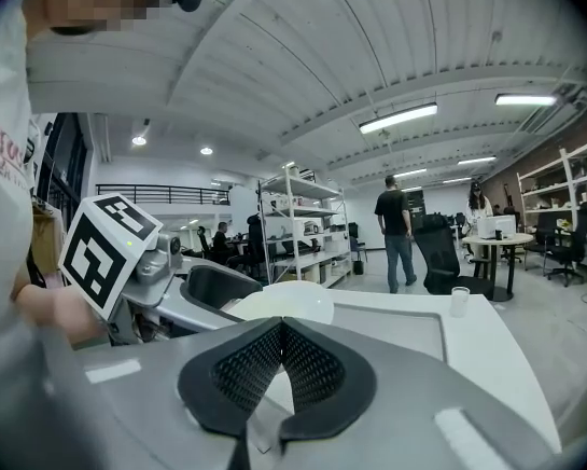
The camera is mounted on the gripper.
Q: Guess how far point (350, 160) is from the lens. A rough figure will do.
A: 12 ft
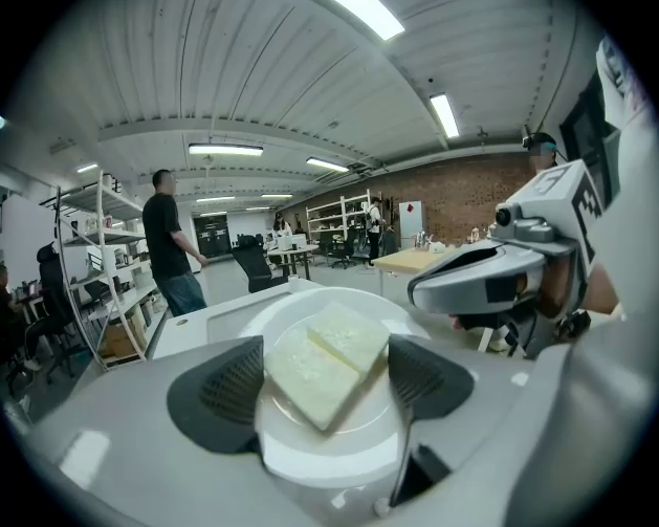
Q: Guess how far point (411, 229) is from the lens. A rough figure will do.
A: 10 ft
